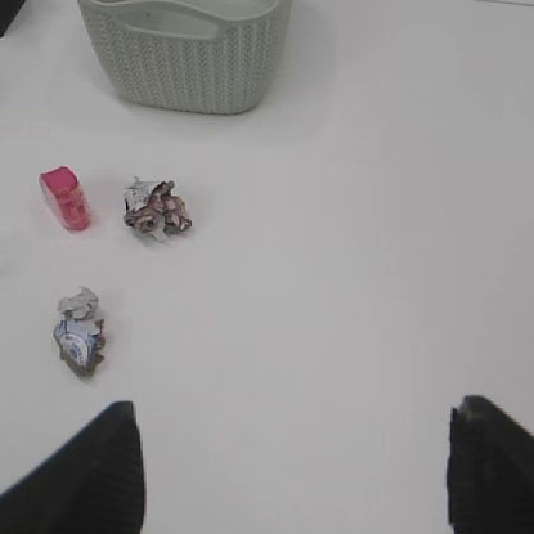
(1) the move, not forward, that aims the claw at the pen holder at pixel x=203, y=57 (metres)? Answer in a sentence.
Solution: Move 0.057 m to the left and 0.034 m up to align with the pen holder at pixel x=203, y=57.
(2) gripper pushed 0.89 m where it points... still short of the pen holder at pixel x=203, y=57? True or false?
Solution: False.
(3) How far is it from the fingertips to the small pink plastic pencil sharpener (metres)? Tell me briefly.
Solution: Estimated at 0.331 m.
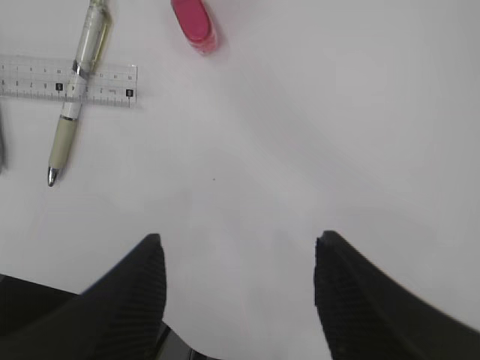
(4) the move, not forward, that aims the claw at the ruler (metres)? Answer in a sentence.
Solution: Move 0.144 m to the left and 0.021 m up to align with the ruler.
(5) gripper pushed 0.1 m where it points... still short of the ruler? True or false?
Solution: True.
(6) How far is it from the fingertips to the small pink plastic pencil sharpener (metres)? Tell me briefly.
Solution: Estimated at 0.158 m.
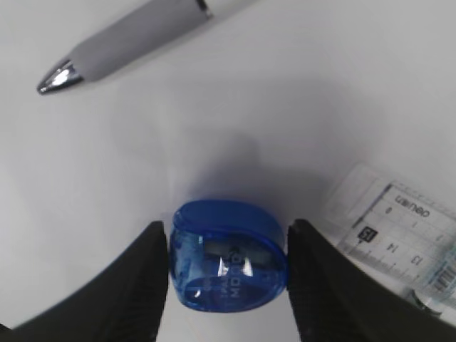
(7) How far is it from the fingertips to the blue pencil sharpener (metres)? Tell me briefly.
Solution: Estimated at 0.014 m.
